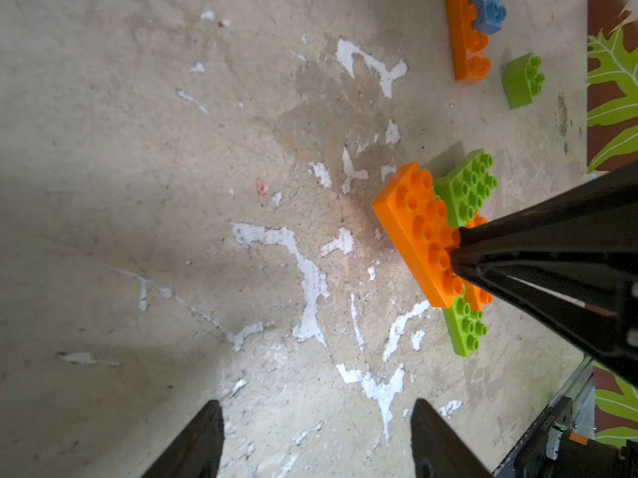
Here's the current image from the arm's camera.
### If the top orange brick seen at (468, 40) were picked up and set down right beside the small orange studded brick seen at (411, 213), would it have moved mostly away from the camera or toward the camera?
toward the camera

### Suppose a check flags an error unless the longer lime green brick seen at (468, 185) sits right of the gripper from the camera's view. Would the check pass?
yes

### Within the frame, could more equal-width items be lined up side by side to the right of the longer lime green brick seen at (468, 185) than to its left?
no

